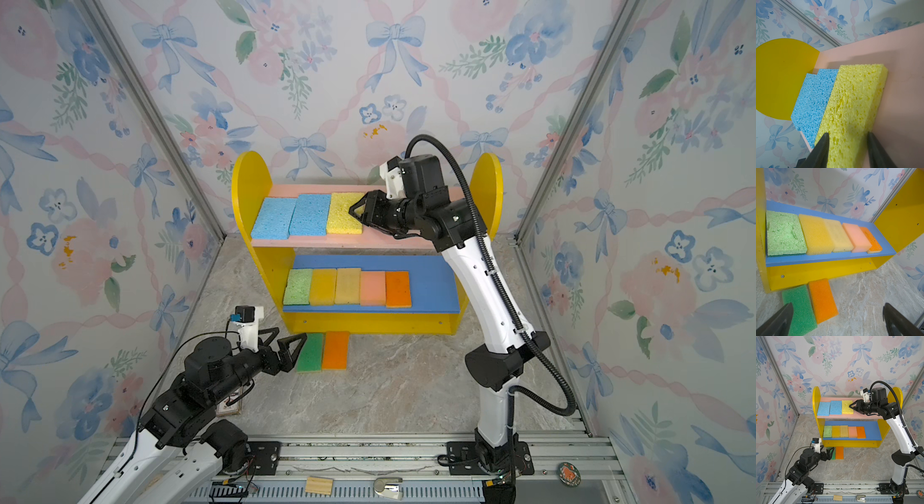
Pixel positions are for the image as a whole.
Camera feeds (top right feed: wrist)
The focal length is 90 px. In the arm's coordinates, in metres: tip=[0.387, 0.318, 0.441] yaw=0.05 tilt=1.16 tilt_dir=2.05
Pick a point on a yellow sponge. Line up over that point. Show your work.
Yellow sponge: at (852, 102)
Where the gripper would land: (851, 138)
Offset right in the image ~ 0.003 m
Offset up in the image ~ 0.036 m
Image right, in the arm's axes = (cos(yaw), sin(yaw)) = (cos(0.05), sin(0.05)) = (0.999, 0.050)
Image up, in the arm's axes = (-sin(yaw), cos(yaw)) = (-0.050, 0.999)
Move = offset right * image right + offset up * image up = 0.003 * (0.999, 0.050) + 0.036 * (-0.050, 0.999) = (0.001, 0.036) m
Goal = tip + move = (0.387, 0.318) + (0.001, 0.036) = (0.388, 0.354) m
Length of the move = sqrt(0.001**2 + 0.036**2) = 0.036 m
Lined up before moving (within 0.02 m)? 0.036 >= 0.02, so no
